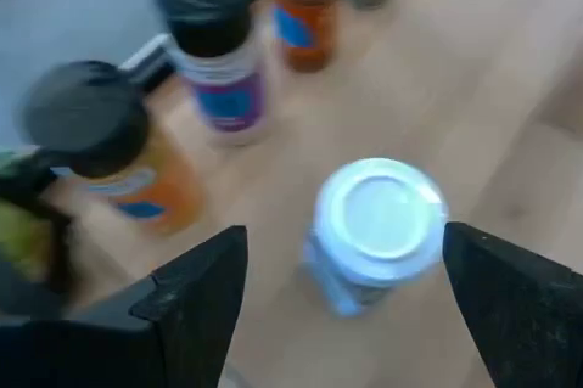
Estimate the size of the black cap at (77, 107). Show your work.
Real size ≈ 4.7 cm
Edges: (45, 75), (131, 161)
Size in the image = sqrt((131 - 45)^2 + (161 - 75)^2) = 122 px
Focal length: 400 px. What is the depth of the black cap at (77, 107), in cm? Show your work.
Distance = focal length * real size / size in the image = 400 * 4.7 / 122 = 15.4 cm
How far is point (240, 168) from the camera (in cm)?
26.1
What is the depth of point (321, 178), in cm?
25.8
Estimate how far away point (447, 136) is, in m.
0.27
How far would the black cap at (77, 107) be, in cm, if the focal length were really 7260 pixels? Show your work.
Distance = focal length * real size / size in the image = 7260 * 4.7 / 122 = 279.7 cm
